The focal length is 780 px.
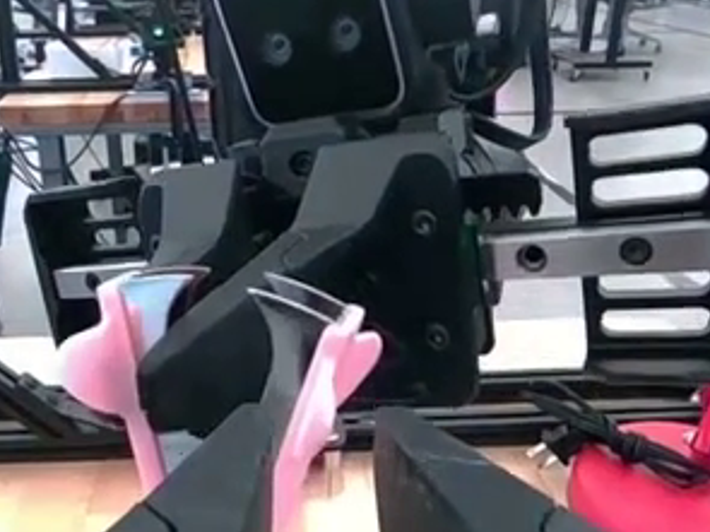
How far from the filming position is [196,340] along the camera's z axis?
0.12 metres

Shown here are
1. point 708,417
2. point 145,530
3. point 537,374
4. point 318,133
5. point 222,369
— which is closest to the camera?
point 145,530

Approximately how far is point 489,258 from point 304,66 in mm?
68

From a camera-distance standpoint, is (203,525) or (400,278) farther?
(400,278)

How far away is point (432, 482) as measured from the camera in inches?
3.23

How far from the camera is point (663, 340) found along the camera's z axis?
0.18 m

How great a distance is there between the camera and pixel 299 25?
7.63 inches

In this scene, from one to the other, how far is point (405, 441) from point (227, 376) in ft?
0.13

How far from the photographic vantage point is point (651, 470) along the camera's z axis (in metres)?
0.51

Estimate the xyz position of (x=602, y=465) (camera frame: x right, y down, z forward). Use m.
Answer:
(0.159, 0.130, 0.523)

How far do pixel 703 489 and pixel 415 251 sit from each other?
1.392 feet

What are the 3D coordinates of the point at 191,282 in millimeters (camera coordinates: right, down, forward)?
(-29, 3, 135)

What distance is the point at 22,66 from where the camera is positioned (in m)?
1.84

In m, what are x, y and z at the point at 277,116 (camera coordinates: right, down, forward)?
(-0.021, -0.039, 0.205)

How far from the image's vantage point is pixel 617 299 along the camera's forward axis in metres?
0.18

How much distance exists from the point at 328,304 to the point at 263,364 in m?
0.01

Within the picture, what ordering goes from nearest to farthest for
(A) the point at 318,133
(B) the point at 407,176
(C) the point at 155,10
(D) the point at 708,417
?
(B) the point at 407,176 < (A) the point at 318,133 < (D) the point at 708,417 < (C) the point at 155,10

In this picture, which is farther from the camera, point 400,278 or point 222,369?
point 400,278

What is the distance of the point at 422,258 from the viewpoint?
0.16m

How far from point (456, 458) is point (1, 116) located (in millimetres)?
1791

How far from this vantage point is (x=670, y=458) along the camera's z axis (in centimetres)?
50.7

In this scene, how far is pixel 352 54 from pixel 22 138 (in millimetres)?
1760
